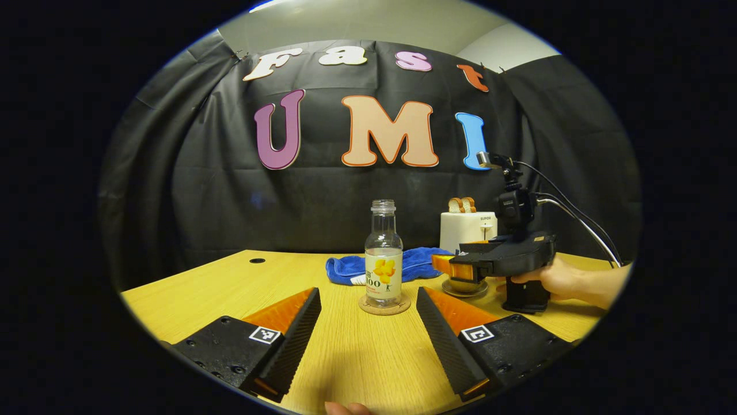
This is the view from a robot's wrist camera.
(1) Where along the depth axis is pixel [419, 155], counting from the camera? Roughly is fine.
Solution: 61 centimeters
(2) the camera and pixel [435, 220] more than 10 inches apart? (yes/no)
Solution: yes
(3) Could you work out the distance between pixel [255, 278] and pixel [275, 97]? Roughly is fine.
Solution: 75 centimeters
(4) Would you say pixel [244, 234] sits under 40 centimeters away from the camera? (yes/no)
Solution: no
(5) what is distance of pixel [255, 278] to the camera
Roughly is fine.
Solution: 37 centimeters
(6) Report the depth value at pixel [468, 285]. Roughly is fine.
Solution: 26 centimeters
